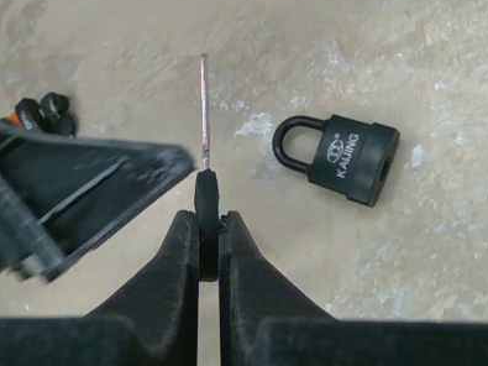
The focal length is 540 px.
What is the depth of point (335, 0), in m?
0.420
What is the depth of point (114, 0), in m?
0.516
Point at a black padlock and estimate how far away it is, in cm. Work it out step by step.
Position in the image: (346, 171)
Opposite edges: (320, 186), (343, 118)
Apparent span = sqrt((343 - 320)^2 + (186 - 118)^2) = 72 px
Real span ≈ 5.0 cm
Depth = focal length * real span / apparent span = 540 * 5.0 / 72 = 37.5 cm
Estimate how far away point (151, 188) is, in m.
0.262
